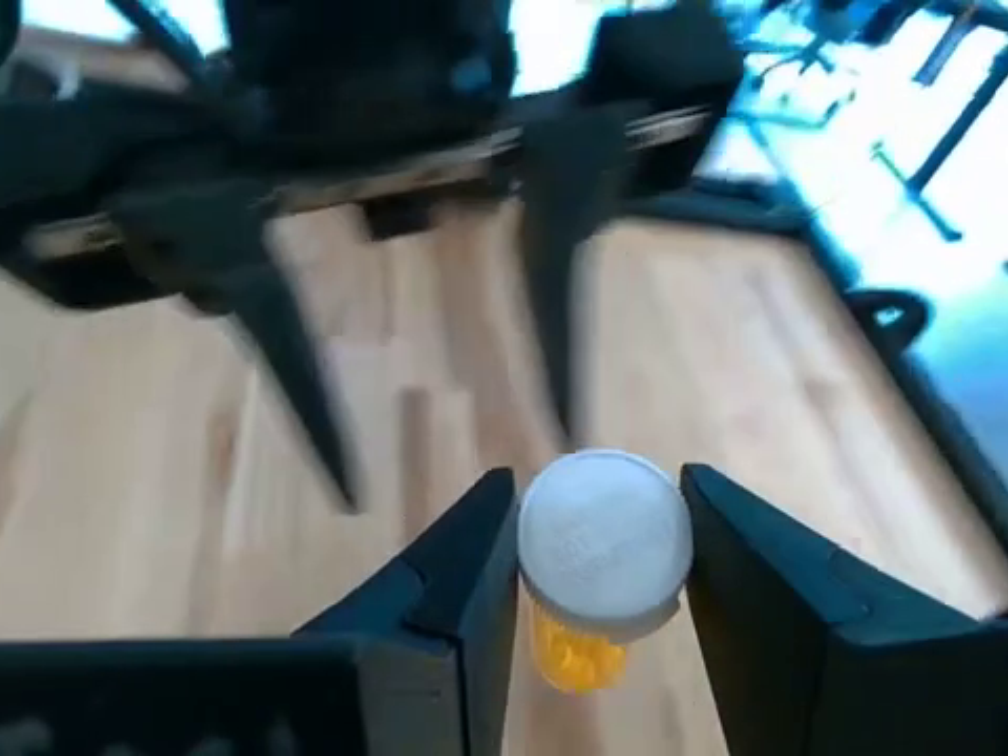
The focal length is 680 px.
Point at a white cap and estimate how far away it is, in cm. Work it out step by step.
Position in the image: (605, 534)
Endpoints: (577, 627), (629, 454)
Apparent size = √((629 − 577)² + (627 − 454)²) = 181 px
Physical size ≈ 2.6 cm
Distance from the camera = focal length × physical size / apparent size = 680 × 2.6 / 181 = 9.8 cm
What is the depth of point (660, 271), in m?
0.578
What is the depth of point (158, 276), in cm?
15.5
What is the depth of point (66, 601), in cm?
28.9
